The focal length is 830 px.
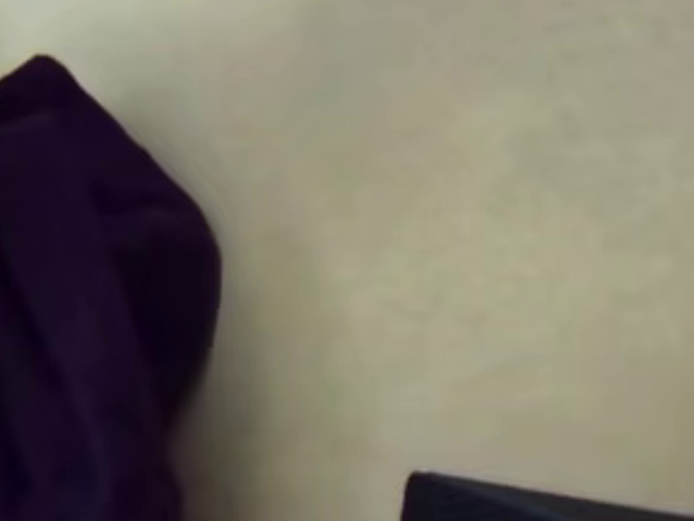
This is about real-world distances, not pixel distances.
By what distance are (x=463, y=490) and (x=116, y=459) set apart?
0.381 feet

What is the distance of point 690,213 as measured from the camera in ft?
0.689

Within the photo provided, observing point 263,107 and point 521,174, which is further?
point 263,107

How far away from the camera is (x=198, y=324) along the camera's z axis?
9.04 inches

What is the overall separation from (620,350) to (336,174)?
10.1cm

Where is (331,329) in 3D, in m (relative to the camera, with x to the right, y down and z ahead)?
(-0.004, 0.018, 0.224)

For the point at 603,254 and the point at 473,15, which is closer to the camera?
the point at 603,254

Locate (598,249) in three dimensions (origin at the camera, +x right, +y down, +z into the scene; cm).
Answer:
(6.7, -0.3, 21.3)

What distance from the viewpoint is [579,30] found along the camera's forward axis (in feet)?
0.820

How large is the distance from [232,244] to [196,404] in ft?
0.167

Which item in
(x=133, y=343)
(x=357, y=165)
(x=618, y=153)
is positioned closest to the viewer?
(x=133, y=343)

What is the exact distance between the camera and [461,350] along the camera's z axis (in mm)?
211

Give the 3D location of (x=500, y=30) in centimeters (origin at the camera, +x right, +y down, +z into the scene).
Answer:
(5.2, -7.4, 25.9)

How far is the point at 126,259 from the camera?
0.219 meters

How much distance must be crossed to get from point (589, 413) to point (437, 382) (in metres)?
0.040

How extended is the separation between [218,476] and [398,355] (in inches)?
2.24

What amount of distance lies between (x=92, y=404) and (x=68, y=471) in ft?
0.063

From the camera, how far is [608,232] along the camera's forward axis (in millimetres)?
215

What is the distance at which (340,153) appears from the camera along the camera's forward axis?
25.3 centimetres

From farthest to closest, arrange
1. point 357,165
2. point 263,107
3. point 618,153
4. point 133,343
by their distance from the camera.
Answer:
point 263,107 → point 357,165 → point 618,153 → point 133,343

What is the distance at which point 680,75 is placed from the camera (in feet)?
0.759

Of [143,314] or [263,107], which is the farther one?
[263,107]

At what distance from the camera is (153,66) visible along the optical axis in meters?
0.300
